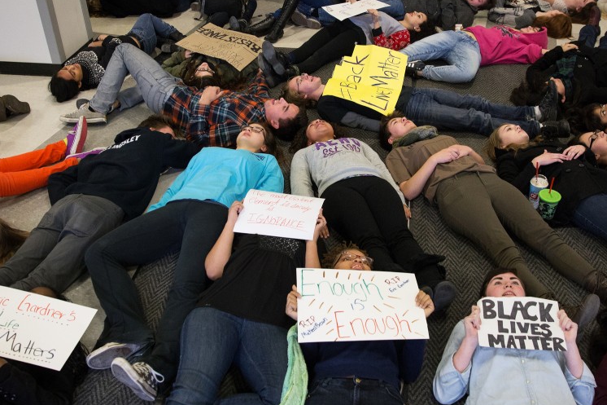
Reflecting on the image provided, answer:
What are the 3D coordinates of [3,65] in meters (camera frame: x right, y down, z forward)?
(-2.02, -0.93, 3.75)

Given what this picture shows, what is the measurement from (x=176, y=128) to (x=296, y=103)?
70 centimetres

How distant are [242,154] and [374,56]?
1.35 metres

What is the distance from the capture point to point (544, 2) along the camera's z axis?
4.72 meters

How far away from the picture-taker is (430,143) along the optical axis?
2.68m

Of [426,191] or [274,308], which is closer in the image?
[274,308]

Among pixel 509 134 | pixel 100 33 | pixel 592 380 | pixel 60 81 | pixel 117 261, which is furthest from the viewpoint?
pixel 100 33

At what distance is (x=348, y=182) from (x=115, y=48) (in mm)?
1935

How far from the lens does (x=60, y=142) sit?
295 centimetres

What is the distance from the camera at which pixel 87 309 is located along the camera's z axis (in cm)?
187

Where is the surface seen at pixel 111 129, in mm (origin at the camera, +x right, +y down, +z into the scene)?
(-1133, -433, 3261)

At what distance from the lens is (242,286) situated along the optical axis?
1.90 m

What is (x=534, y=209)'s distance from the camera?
2.34 m

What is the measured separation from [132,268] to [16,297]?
0.51 meters

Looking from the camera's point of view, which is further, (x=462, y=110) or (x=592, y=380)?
(x=462, y=110)

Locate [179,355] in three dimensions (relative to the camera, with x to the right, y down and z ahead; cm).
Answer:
(-42, 52, 189)

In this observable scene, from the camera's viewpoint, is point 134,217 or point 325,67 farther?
point 325,67

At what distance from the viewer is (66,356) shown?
5.78 ft

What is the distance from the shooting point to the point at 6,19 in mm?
3559

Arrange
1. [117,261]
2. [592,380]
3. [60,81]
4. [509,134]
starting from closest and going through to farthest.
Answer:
[592,380]
[117,261]
[509,134]
[60,81]

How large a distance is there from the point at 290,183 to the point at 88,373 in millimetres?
1233

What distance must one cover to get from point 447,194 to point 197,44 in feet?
7.12

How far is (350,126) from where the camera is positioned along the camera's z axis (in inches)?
123
